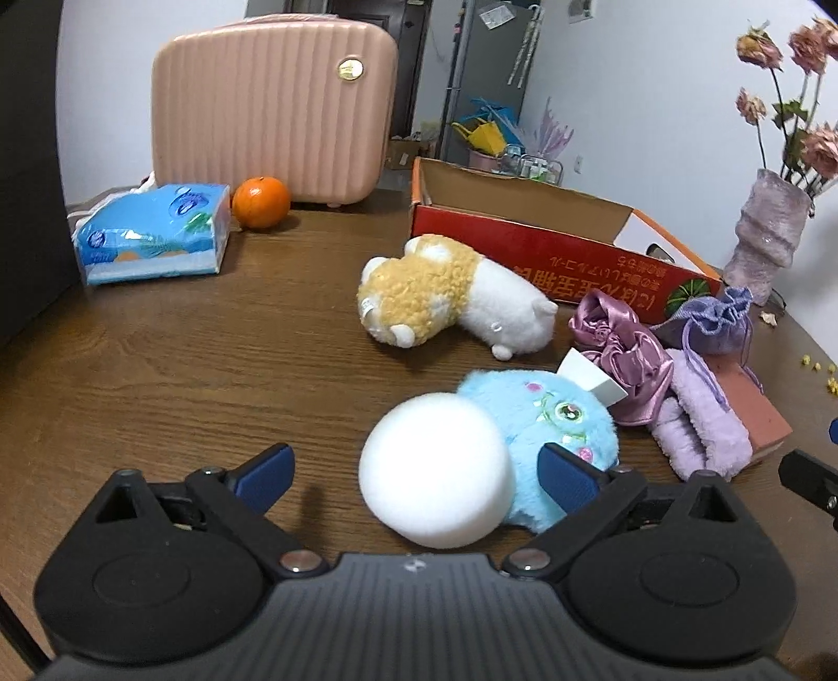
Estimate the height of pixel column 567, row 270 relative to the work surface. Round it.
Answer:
4 centimetres.
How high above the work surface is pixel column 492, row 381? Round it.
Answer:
3 centimetres.
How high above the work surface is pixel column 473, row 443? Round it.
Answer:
5 centimetres.
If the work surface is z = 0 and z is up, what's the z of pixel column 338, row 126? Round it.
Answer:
11 centimetres.
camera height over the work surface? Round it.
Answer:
16 centimetres.
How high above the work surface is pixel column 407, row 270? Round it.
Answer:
5 centimetres.
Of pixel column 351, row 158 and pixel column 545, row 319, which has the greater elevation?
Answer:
Pixel column 351, row 158.
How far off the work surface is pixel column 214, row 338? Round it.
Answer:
0 centimetres.
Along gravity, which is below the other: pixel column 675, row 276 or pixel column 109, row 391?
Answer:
Pixel column 109, row 391.
